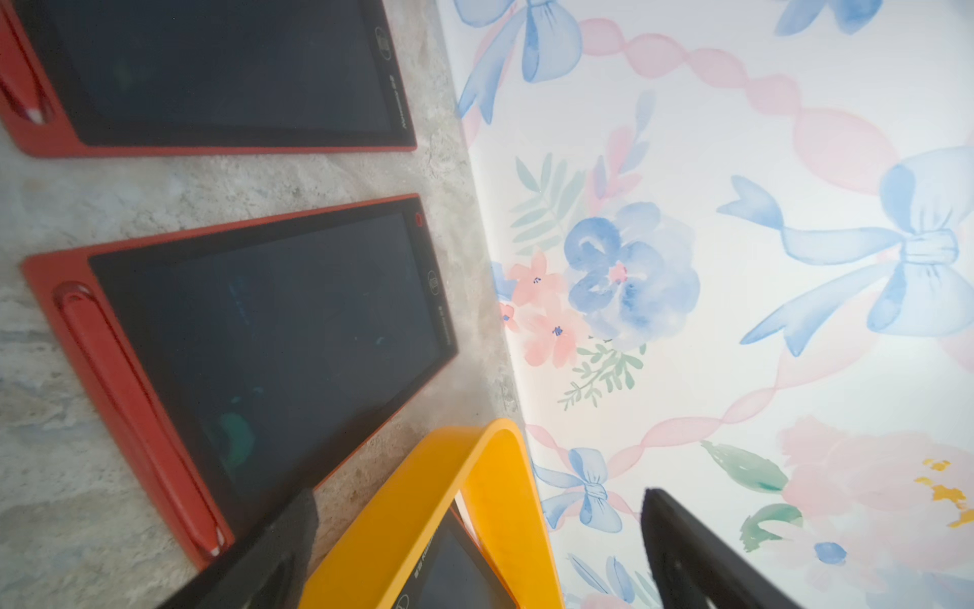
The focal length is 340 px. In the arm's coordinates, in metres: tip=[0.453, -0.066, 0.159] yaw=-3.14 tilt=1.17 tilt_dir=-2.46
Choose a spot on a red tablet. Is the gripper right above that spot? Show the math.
Red tablet: pixel (274, 337)
Where the gripper would land: (227, 447)
Gap right in the image ≈ 0.017 m
Gap up in the image ≈ 0.050 m
Image right, in the arm's axes = (cos(yaw), sin(yaw)) = (cos(-3.14), sin(-3.14)) = (-1.000, -0.002)
Image up, in the arm's axes = (-sin(yaw), cos(yaw)) = (0.002, -1.000)
Move = gap right × image right + gap up × image up = 0.017 × (-1.000, -0.002) + 0.050 × (0.002, -1.000) = (-0.017, -0.050) m
Target = tip + move = (0.453, -0.066) + (-0.017, -0.050) = (0.436, -0.116) m
Length of the move = √((-0.017)² + (-0.050)²) = 0.053 m
Lined up (within 0.02 m)? 0.053 ≥ 0.02, so no
